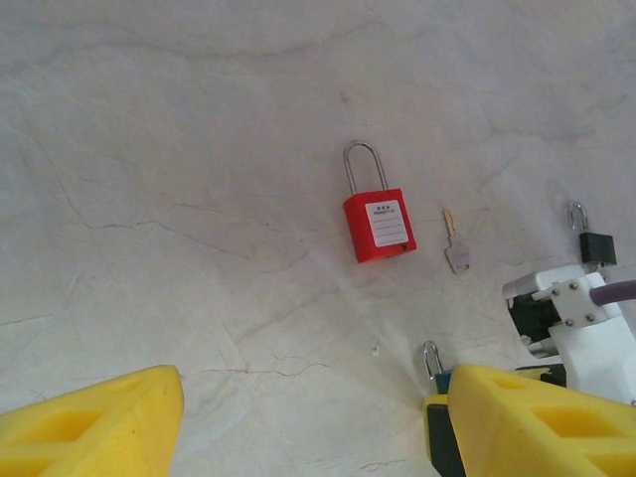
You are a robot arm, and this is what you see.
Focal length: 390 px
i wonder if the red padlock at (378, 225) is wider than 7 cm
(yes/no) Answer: no
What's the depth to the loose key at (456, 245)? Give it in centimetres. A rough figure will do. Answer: about 31 cm
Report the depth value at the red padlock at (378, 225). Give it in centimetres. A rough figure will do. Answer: about 26 cm
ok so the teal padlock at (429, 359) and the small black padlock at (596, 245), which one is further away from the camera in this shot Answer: the small black padlock
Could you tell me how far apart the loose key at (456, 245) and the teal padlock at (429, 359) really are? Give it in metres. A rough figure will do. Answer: about 0.09 m
